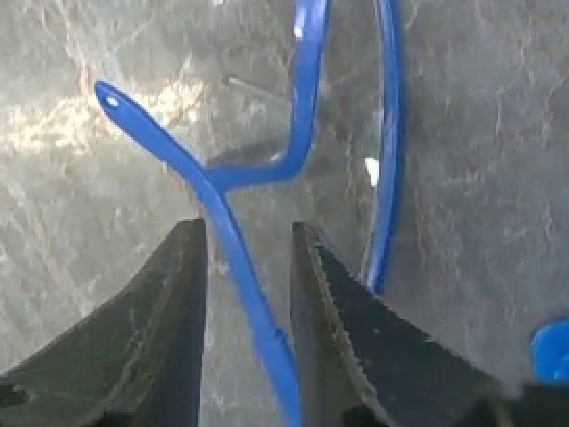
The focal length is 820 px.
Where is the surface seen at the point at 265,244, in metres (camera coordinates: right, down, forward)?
(-0.006, 0.009, 0.254)

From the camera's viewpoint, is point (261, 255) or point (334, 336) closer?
point (334, 336)

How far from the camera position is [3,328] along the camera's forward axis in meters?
0.265

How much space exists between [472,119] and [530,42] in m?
0.027

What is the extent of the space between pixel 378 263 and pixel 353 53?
6.5 cm

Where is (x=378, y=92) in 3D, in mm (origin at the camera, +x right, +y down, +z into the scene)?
(27, -35, 237)

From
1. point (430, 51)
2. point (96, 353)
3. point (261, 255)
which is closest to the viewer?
point (96, 353)

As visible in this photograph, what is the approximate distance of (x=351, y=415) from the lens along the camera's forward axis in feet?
0.233

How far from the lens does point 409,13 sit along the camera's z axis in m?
0.229

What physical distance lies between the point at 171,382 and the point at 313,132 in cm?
16.6

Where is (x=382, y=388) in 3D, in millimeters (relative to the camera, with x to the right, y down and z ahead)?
(9, 16, 79)

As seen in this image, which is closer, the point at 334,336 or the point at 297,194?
the point at 334,336

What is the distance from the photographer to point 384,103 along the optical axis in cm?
23.8

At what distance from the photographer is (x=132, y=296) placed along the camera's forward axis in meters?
0.108

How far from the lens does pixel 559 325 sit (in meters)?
0.258

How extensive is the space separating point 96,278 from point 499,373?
131 mm

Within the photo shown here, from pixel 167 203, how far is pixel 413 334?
163 millimetres

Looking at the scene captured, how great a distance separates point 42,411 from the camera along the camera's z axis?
71 millimetres

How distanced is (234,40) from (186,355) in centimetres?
15.7

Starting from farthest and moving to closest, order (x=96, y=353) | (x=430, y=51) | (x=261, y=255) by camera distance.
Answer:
(x=261, y=255) > (x=430, y=51) > (x=96, y=353)

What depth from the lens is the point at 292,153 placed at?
24.3 centimetres

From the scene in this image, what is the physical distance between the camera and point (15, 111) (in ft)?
0.788

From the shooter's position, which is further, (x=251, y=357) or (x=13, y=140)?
(x=251, y=357)
